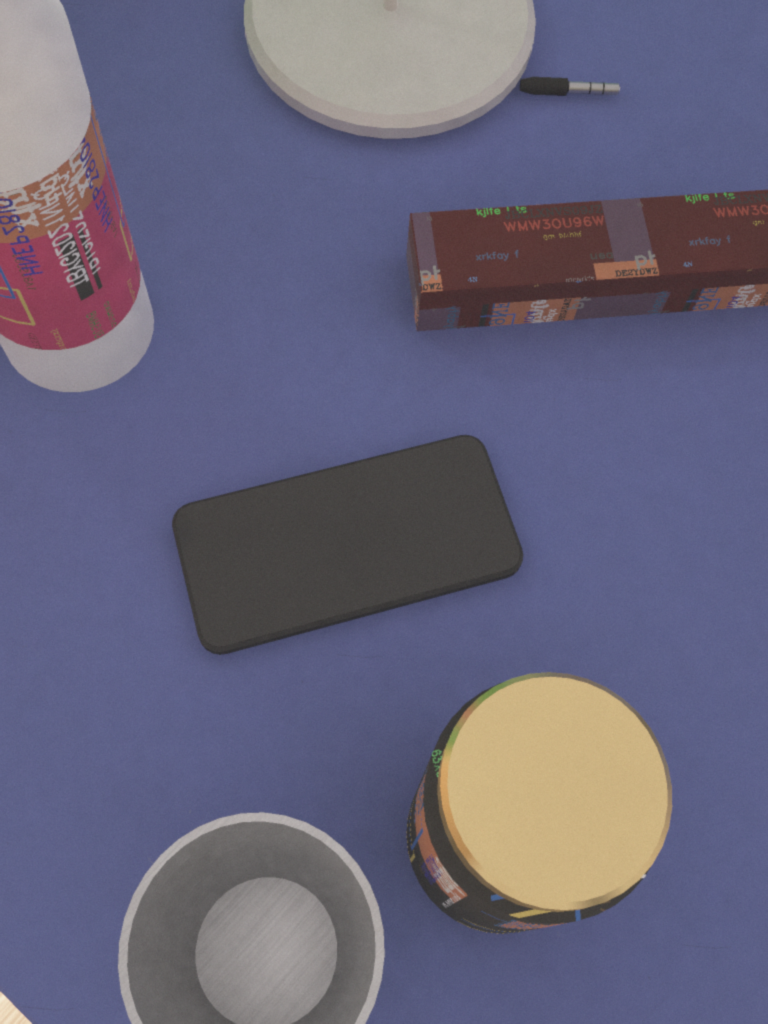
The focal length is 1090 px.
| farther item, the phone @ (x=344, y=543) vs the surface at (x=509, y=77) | the surface at (x=509, y=77) |
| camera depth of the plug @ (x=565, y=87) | 61.5 centimetres |
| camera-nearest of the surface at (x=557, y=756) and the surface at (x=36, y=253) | the surface at (x=557, y=756) |
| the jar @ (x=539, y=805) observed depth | 33.0 centimetres |
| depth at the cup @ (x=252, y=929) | 44.4 centimetres |
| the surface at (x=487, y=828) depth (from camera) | 32.7 centimetres |
